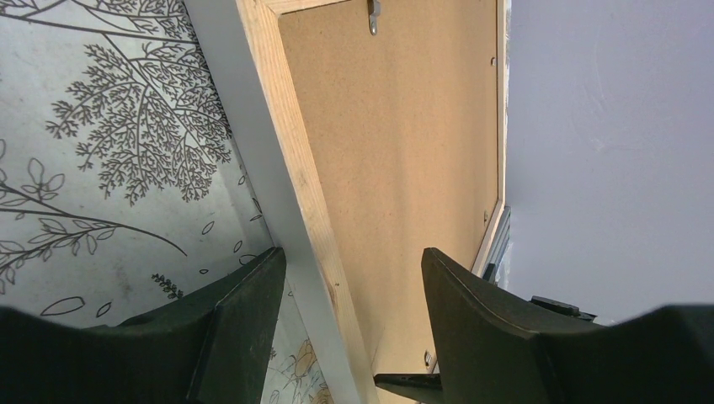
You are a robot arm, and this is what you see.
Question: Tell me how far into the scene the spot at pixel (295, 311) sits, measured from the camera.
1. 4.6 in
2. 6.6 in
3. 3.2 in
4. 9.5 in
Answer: 2.

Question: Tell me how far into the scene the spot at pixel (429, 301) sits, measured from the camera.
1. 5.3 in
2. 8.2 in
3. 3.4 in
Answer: 1.

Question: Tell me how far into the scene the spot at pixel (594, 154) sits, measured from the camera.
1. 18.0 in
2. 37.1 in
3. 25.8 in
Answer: 3.

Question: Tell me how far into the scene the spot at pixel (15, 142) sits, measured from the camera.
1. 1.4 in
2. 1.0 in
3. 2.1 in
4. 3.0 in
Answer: 4.

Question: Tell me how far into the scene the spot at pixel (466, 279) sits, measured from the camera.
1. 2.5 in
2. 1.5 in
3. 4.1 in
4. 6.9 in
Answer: 3.

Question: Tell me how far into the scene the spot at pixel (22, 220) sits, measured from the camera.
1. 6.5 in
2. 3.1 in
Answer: 2.

